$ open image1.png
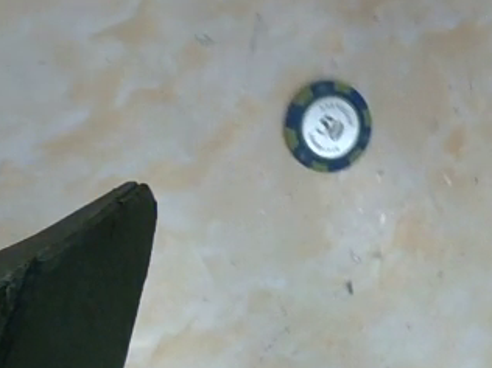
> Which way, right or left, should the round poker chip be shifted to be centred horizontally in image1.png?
Left.
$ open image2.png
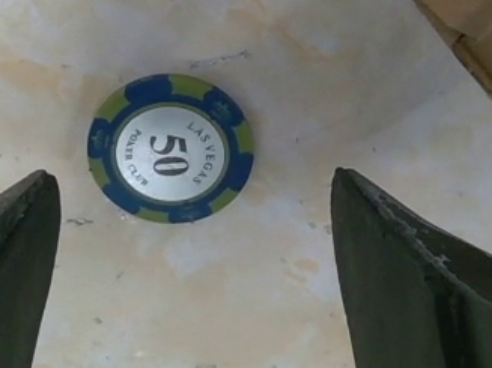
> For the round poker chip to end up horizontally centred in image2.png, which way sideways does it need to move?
Right.
